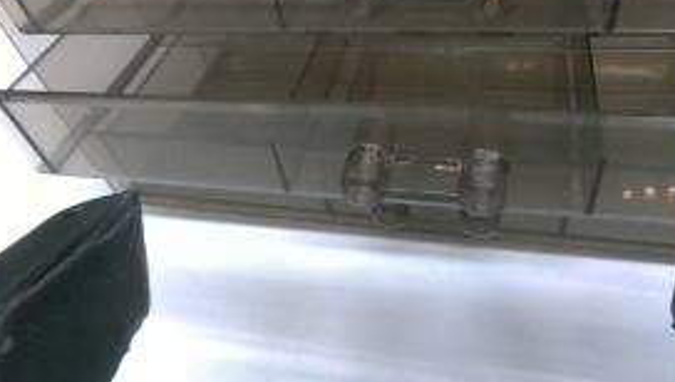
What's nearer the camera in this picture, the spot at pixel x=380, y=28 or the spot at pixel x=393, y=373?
The spot at pixel x=380, y=28, I think.
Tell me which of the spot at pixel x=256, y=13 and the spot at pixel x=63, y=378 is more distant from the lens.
The spot at pixel x=256, y=13 is the farther one.
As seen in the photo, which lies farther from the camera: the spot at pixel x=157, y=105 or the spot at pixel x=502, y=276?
It's the spot at pixel x=502, y=276.
